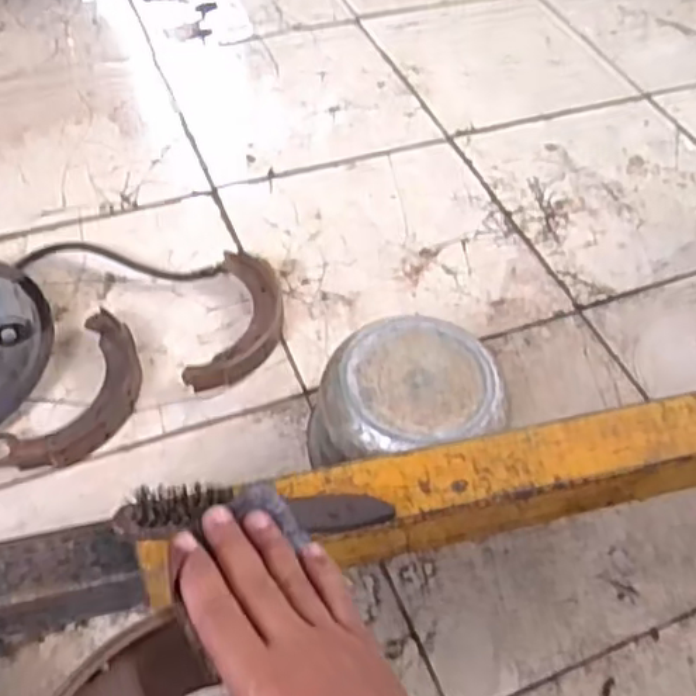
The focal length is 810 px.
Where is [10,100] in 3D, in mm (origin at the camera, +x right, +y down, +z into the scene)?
(-571, -419, 1367)

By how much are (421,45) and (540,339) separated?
73.0 cm

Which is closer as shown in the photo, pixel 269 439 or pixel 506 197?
pixel 269 439

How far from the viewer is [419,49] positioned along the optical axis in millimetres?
1513

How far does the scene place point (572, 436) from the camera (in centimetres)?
79.3

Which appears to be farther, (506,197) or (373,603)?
(506,197)

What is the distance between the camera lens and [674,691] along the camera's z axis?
0.804 m

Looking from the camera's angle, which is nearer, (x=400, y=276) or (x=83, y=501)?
(x=83, y=501)

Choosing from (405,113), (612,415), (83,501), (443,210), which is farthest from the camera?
(405,113)

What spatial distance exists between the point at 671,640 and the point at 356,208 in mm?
712

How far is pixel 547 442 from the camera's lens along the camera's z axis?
78.5 centimetres

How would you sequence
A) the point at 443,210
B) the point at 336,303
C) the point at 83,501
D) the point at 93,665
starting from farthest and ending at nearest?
the point at 443,210 > the point at 336,303 > the point at 83,501 > the point at 93,665

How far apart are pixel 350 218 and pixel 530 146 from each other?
360mm

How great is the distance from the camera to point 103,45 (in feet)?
4.841

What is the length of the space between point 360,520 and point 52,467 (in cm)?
39.9

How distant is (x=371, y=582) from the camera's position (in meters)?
0.857

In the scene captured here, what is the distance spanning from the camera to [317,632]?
388 mm

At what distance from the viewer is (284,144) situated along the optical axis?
1.301m

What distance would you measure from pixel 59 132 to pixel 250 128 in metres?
0.307

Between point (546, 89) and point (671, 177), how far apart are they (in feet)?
0.965

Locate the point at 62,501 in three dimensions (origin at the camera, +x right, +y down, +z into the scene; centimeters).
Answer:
(-31.3, 16.8, 90.1)

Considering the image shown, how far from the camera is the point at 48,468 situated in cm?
91.3

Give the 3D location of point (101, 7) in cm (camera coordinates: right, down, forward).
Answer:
(-48.0, -66.4, 156.6)
